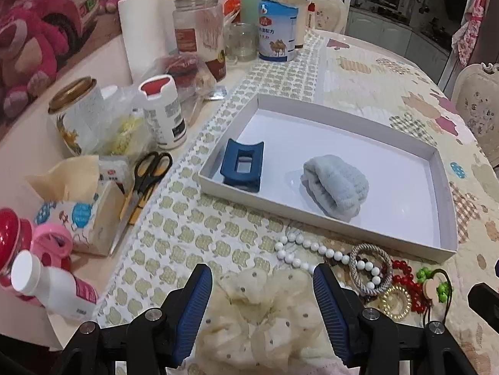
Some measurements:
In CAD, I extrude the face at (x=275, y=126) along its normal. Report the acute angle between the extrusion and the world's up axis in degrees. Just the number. 1
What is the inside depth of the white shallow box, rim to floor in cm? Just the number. 2.9
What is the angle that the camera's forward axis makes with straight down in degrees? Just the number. 38
